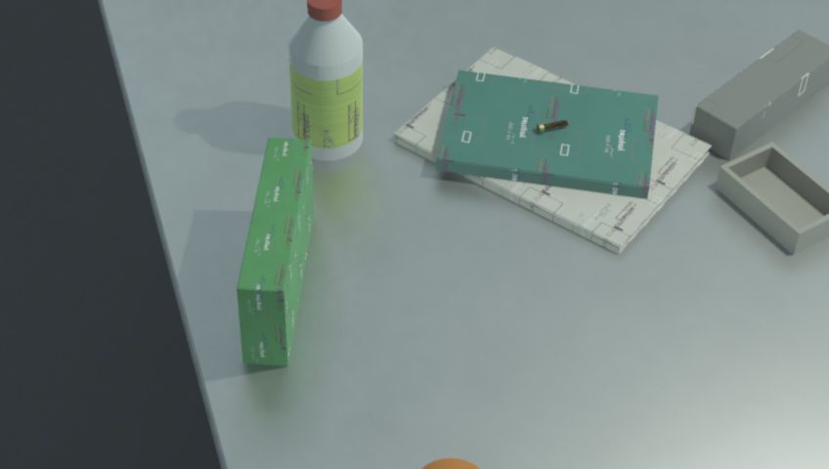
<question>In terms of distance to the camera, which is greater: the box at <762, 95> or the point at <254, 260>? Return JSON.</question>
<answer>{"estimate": "box at <762, 95>"}</answer>
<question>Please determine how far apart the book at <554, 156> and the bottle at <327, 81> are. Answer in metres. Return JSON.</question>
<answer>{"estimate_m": 0.21}</answer>
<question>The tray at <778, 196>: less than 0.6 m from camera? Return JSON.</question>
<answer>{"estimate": false}</answer>
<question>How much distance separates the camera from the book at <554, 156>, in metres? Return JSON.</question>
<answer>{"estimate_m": 1.36}</answer>
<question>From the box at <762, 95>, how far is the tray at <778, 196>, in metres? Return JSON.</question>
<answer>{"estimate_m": 0.10}</answer>
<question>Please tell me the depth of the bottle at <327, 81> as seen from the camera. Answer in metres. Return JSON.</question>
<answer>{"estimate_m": 1.32}</answer>
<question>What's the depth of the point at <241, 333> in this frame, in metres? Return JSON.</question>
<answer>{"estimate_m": 1.19}</answer>
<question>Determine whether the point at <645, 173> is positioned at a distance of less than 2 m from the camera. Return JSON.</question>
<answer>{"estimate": true}</answer>
